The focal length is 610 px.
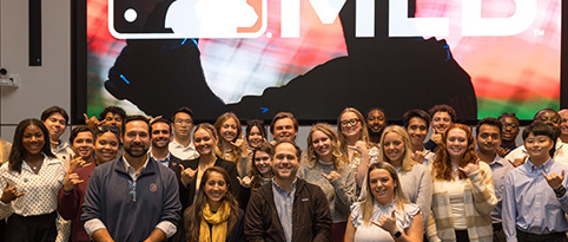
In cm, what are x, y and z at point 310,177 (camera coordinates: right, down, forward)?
(20, 42, 451)

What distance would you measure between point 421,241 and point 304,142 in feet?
12.5

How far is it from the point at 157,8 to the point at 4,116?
2.35m

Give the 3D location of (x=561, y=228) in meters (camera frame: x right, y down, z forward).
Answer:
(1.93, 0.75, 4.26)

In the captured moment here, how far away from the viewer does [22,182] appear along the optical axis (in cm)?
415

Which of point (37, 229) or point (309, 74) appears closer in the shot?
point (37, 229)

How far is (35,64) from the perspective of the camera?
24.5 ft

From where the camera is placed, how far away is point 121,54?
24.3 ft

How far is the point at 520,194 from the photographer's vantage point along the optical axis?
4375mm

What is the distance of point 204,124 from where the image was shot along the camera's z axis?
4.77 metres

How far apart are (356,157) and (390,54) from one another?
8.97 feet

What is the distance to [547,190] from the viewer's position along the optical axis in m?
4.26

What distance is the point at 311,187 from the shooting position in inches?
162

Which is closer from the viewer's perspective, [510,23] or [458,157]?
[458,157]

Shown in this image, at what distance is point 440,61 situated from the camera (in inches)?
284

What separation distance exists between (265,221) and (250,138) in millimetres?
1402

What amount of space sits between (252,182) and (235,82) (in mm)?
3120

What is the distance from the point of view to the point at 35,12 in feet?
24.5

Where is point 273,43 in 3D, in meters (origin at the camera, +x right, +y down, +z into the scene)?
(-0.12, -0.93, 7.32)

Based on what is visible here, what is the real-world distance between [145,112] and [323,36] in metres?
2.33

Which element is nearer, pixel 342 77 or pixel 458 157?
pixel 458 157
